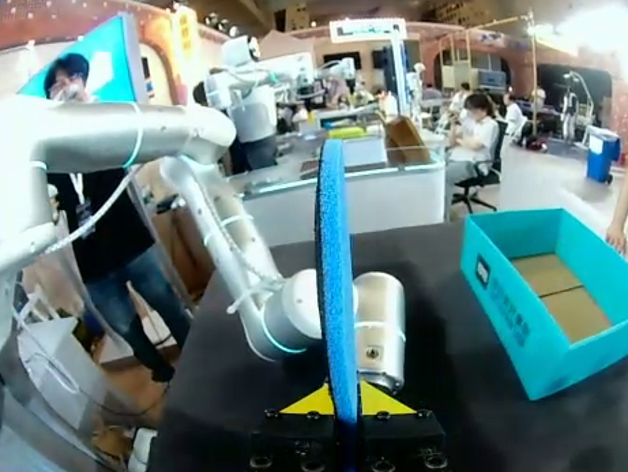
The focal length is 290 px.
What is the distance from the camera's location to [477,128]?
204.3 cm

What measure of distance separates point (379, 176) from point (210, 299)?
0.88m

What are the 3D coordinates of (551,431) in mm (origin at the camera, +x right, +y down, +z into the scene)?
(341, 274, 233)

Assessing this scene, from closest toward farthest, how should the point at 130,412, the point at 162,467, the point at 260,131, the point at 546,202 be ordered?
the point at 162,467
the point at 130,412
the point at 260,131
the point at 546,202

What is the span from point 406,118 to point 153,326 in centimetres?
195.4

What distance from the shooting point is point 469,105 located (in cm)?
205.3

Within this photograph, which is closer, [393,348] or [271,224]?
[393,348]

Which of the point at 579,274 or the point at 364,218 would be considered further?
the point at 364,218

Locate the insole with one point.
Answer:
[330, 257]

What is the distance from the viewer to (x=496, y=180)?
198.9 cm

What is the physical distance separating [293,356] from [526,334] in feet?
1.32

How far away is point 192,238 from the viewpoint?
185.5 cm

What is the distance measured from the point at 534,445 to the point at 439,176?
3.842 feet

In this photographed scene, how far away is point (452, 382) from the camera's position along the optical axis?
370mm

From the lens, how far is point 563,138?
4257 millimetres

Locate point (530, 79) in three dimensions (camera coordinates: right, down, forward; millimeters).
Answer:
(4354, -3606, 4144)

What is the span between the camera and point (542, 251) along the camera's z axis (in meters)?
0.56

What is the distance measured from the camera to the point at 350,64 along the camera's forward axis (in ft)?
7.15
